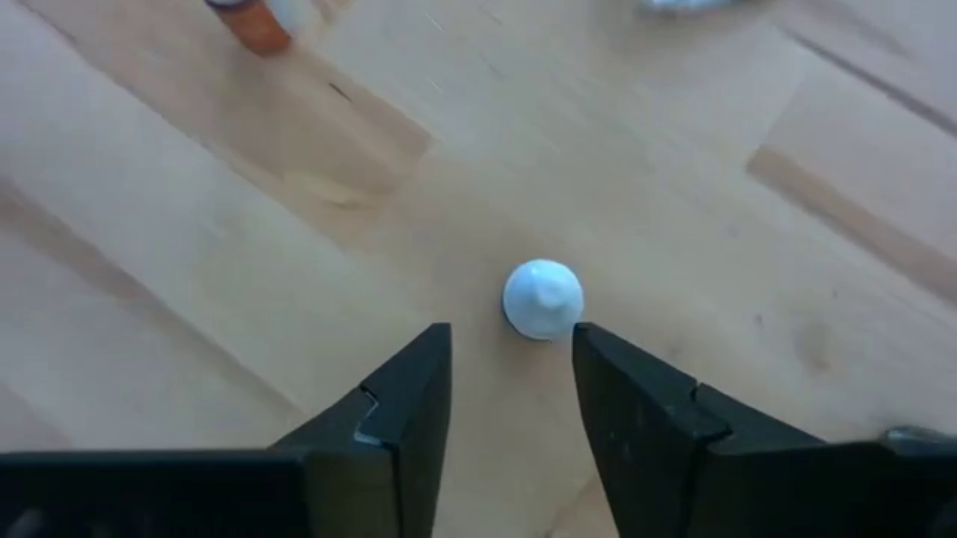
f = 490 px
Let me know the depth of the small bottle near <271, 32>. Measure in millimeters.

around 143 mm

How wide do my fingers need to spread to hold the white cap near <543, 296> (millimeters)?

around 21 mm

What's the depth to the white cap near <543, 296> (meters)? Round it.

around 0.13 m

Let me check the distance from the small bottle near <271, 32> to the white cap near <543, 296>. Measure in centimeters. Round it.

around 11 cm

